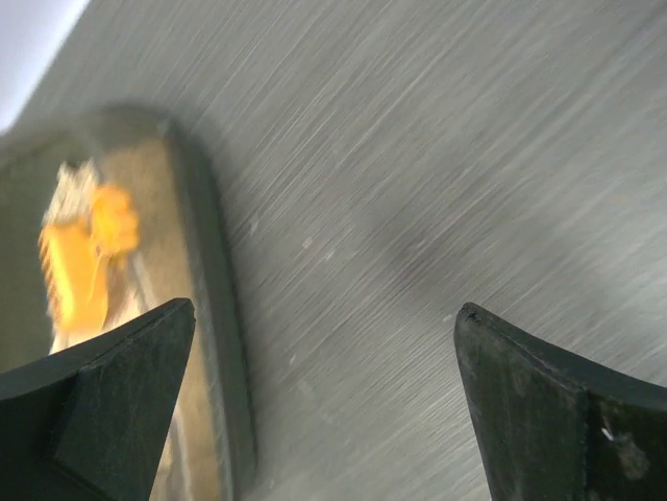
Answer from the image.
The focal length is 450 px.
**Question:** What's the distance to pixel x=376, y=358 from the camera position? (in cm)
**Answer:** 32.3 cm

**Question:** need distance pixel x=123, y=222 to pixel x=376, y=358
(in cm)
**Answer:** 19.0 cm

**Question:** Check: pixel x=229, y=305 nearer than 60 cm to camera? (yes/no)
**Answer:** Yes

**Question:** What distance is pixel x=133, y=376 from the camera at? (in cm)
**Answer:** 9.7 cm

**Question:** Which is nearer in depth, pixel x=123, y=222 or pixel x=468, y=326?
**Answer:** Pixel x=468, y=326

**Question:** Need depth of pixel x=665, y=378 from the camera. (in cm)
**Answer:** 25.3 cm

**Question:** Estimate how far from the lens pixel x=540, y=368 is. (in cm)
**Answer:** 8.6 cm

